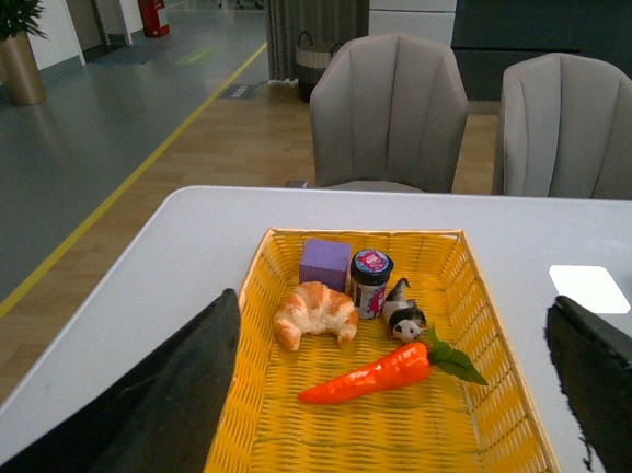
The yellow tray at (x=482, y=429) is on the left or the right of the end effector?
Answer:
Right.
Report the distance the yellow tray lies ahead of the fingertips along the gripper's heading. Round it.
Answer:
0.18 meters.
How far above or below the gripper's pointing line is the yellow tray in the wrist camera image? Round it.
Answer:
0.32 meters down.
